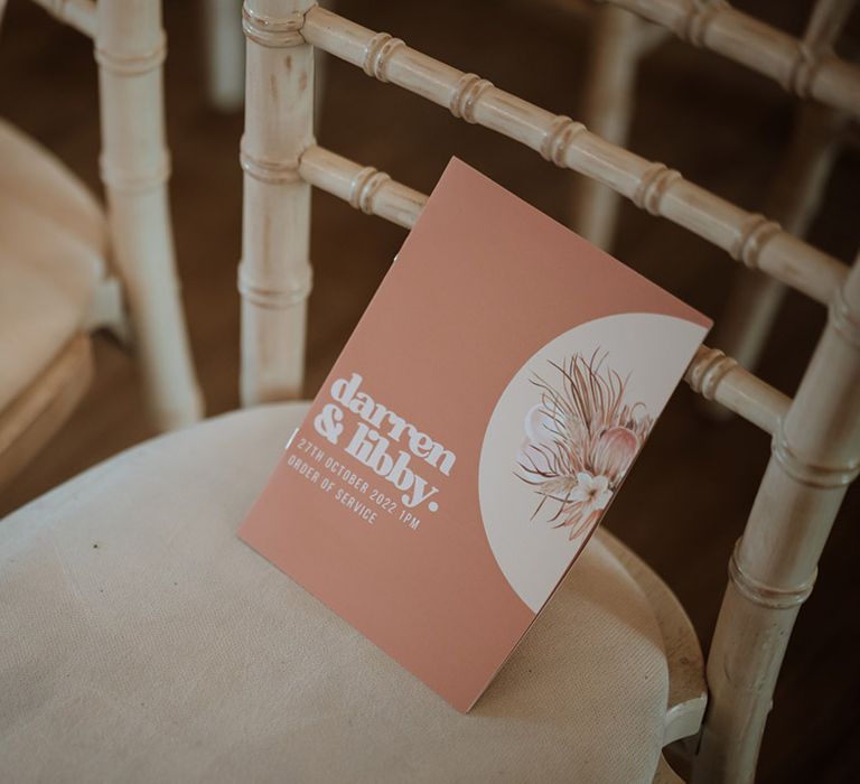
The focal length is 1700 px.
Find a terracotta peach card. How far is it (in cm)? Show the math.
Position in the image: (473, 434)
Opposite edges: (370, 635), (571, 232)
Apparent span = √((571 - 370)² + (635 - 232)²) = 450 px
Physical span ≈ 20.3 cm
Distance from the camera = focal length × physical span / apparent span = 1700 × 20.3 / 450 = 76.7 cm
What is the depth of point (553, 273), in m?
0.743
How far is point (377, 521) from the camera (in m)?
0.791
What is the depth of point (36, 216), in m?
0.996
